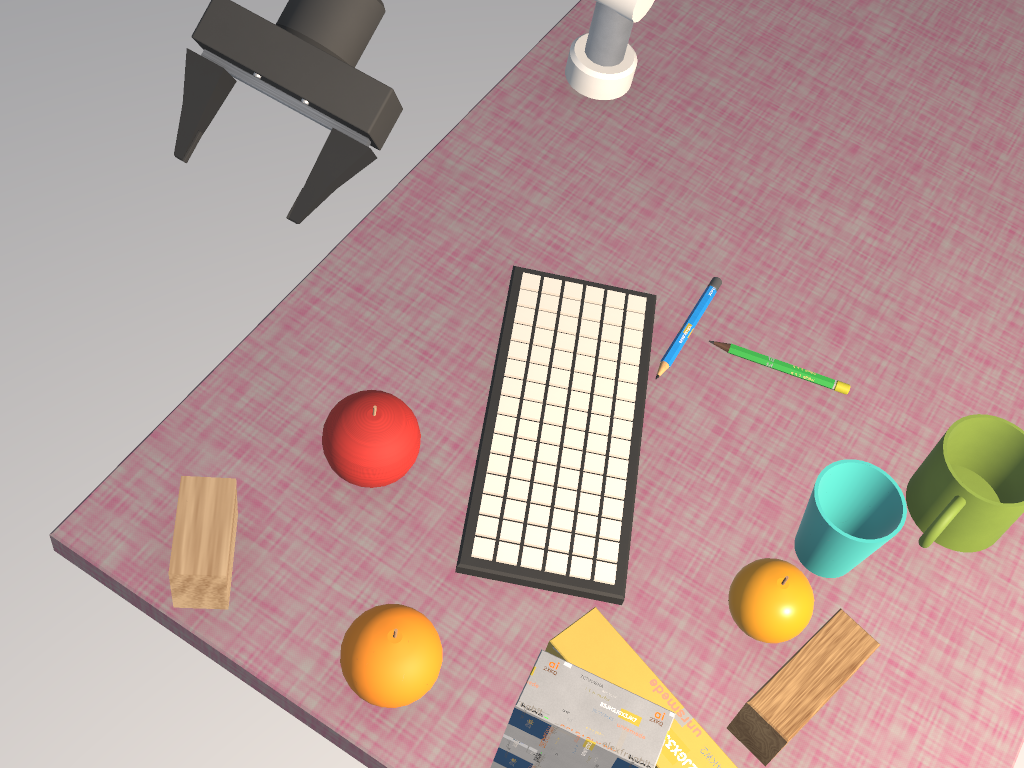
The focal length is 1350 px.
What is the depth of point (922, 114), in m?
1.401
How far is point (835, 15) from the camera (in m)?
1.471
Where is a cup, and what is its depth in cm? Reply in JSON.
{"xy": [853, 511], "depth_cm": 107.7}
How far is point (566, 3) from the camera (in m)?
2.382
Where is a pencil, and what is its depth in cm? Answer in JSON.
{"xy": [689, 325], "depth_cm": 118.7}
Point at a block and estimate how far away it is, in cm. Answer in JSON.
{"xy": [203, 543], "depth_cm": 95.2}
